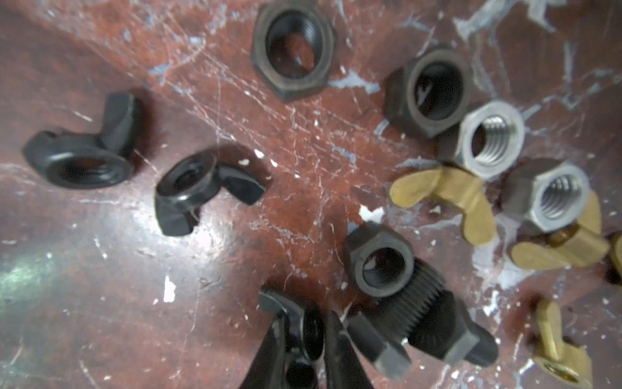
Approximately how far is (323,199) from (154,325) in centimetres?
8.6

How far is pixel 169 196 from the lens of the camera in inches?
2.54

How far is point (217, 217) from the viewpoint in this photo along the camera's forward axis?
8.5 centimetres

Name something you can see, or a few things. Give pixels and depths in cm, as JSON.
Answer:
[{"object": "black wing nut", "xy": [311, 333], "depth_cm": 8.9}]

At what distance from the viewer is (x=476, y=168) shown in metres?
0.077

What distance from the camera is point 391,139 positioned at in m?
0.084

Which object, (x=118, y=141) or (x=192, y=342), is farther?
(x=192, y=342)

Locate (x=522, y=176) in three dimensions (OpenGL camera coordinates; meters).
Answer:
(0.087, 0.007, -0.086)

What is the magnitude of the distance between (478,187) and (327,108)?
0.059 m

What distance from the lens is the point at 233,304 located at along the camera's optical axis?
0.093 m

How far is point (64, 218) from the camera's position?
3.15 inches

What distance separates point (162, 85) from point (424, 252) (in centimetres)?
11.8

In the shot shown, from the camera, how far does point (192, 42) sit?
72mm

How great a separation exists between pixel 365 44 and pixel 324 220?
2.41 inches

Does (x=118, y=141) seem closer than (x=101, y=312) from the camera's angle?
Yes

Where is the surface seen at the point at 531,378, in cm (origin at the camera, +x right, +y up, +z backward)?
(12.5, -9.3, -11.9)

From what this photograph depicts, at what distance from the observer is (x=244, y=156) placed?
0.265 ft
